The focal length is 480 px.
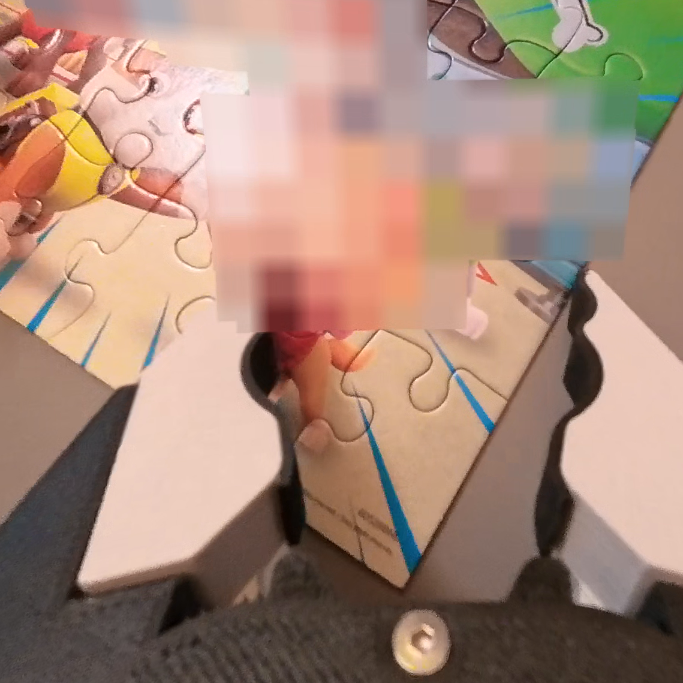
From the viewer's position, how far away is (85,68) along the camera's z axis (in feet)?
0.629

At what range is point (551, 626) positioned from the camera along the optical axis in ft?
0.164

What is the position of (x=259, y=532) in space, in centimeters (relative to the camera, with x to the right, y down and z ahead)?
(-1.0, 2.6, 7.3)

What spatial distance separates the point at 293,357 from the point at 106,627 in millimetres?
97

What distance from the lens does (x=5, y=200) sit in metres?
0.186

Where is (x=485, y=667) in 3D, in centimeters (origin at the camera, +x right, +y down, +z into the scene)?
(1.5, 3.2, 4.9)

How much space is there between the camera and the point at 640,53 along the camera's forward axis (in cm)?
14.9

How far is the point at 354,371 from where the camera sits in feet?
0.492

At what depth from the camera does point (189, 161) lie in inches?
6.91

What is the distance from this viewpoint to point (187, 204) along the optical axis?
6.79 inches

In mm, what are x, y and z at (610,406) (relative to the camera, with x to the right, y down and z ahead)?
(47, 11, 77)

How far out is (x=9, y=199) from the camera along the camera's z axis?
18.6cm

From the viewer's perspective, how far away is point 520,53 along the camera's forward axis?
158 millimetres
